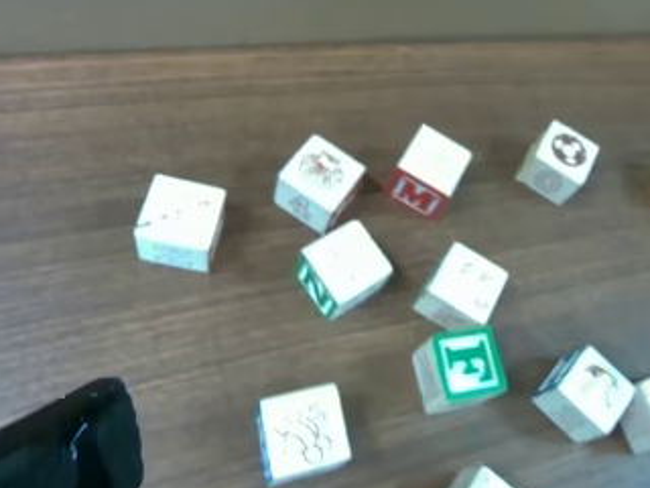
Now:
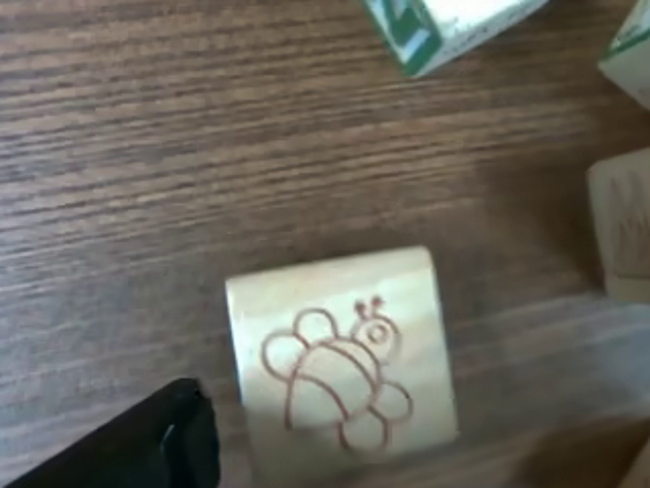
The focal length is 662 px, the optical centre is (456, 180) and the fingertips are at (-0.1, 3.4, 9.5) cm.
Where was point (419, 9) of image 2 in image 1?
[328, 293]
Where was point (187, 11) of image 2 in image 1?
[232, 301]
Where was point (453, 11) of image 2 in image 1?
[341, 293]
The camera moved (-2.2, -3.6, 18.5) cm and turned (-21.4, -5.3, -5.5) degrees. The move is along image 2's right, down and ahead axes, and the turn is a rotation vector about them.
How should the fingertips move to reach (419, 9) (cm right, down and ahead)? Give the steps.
Same point in image 1: (328, 293)
Lens distortion: small
Without the rotation = (328, 293) rotated by (21.4, 5.3, 5.5) degrees = (392, 33)
Parallax in x = 392 − 419 = -27 px
Pixels from centre = 392 − 456 = -64 px
Depth = (focal length × move right − pixels from centre × move ahead) / parallax = (662 × (-2.2) − (-64) × 18.5) / (-27) = (-1456.4 − (-1184)) / (-27) = -272.4 / (-27) = 10.1 cm
Right of the camera = (x − centre x) × depth / focal length = (419 − 456) × 10.1 / 662 = -0.6 cm
Down from the camera = (y − centre y) × depth / focal length = (9 − 180) × 10.1 / 662 = -2.6 cm
Offset = (right, down, depth) − fingertips = (-0.6, -2.6, 10.1) − (-0.1, 3.4, 9.5) = (-0.5, -6.0, 0.6) cm
Would closing now pinch that exact spot? no
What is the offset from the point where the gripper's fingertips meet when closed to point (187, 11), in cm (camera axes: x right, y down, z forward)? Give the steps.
Same point in image 1: (232, 301)
Lens distortion: small
Without the rotation = (232, 301) rotated by (21.4, 5.3, 5.5) degrees = (299, 32)
Parallax in x = 299 − 187 = 112 px
Pixels from centre = 299 − 456 = -157 px
Depth = (focal length × move right − pixels from centre × move ahead) / parallax = (662 × (-2.2) − (-157) × 18.5) / 112 = (-1456.4 − (-2904.5)) / 112 = 1448.1 / 112 = 12.9 cm
Right of the camera = (x − centre x) × depth / focal length = (187 − 456) × 12.9 / 662 = -5.2 cm
Down from the camera = (y − centre y) × depth / focal length = (11 − 180) × 12.9 / 662 = -3.3 cm
Offset = (right, down, depth) − fingertips = (-5.2, -3.3, 12.9) − (-0.1, 3.4, 9.5) = (-5.1, -6.7, 3.4) cm
Would closing now pinch that exact spot? no
